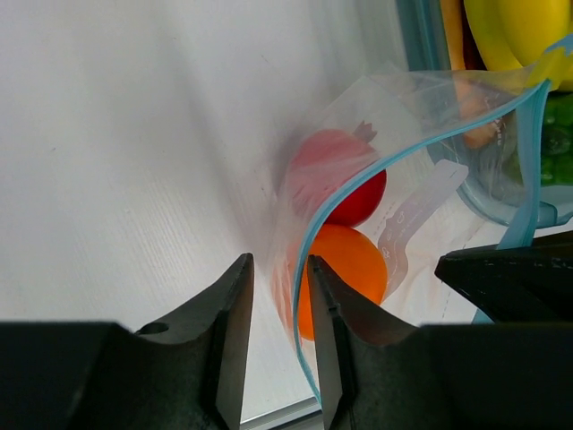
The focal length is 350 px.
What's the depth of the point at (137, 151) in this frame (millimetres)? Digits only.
286
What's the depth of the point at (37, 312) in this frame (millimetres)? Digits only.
297
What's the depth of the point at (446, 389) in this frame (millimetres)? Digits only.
33
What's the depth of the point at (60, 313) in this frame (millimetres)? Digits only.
300
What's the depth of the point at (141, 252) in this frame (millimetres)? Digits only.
301
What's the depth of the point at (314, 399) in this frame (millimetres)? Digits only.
355
